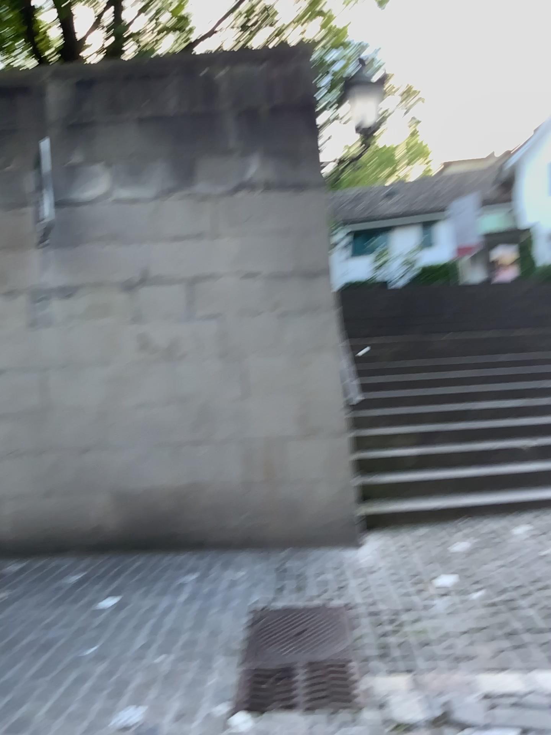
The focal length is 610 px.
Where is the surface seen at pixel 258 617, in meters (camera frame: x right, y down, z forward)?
(-0.08, 1.33, 3.14)

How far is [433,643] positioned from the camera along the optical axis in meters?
2.78

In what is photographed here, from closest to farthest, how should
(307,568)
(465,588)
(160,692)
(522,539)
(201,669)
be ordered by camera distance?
(160,692), (201,669), (465,588), (307,568), (522,539)

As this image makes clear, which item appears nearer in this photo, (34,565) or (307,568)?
(307,568)

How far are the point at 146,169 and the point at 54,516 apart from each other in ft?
8.24

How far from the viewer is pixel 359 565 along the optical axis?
12.4 feet

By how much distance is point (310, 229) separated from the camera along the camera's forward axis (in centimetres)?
423

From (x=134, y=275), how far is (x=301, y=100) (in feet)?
5.55

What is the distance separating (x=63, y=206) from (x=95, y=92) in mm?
853

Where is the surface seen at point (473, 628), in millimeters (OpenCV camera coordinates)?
(945, 1278, 2893)

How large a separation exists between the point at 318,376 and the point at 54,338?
1868 mm

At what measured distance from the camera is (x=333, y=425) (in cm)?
417

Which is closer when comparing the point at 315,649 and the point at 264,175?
the point at 315,649

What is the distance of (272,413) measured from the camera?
13.8 feet

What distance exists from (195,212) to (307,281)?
923 millimetres

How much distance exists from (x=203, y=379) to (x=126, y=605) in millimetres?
1538

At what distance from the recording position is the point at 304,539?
13.7 ft

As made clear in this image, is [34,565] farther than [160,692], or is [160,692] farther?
[34,565]

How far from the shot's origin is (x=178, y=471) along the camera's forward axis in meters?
4.21

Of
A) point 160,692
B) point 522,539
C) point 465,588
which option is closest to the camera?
point 160,692

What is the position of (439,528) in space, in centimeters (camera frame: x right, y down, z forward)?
(119, 121, 439)

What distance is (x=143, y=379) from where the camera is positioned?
425 centimetres

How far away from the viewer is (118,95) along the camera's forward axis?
4.34m
